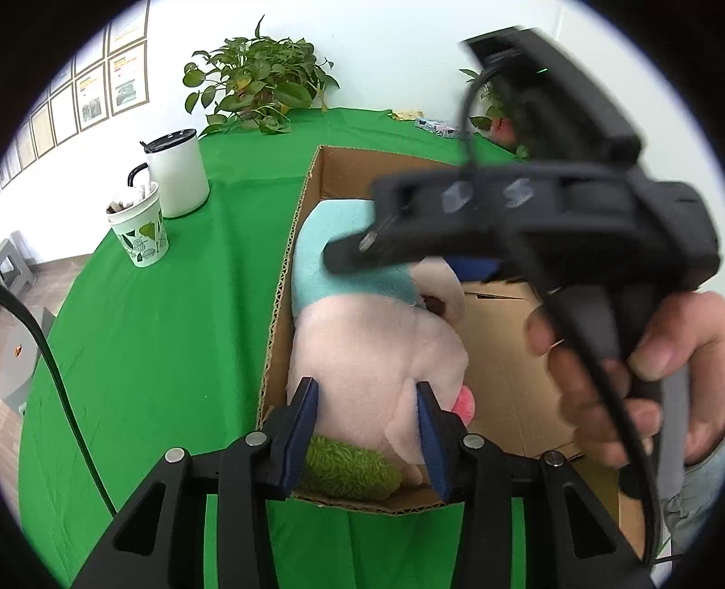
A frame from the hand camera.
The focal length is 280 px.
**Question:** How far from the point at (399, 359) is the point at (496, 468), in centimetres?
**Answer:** 6.5 cm

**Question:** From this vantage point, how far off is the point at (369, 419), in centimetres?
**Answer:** 10.9 cm

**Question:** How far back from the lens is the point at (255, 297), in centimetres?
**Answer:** 23.8 cm

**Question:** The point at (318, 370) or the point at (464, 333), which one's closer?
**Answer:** the point at (318, 370)

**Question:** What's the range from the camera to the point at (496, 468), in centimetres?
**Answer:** 6.0 cm

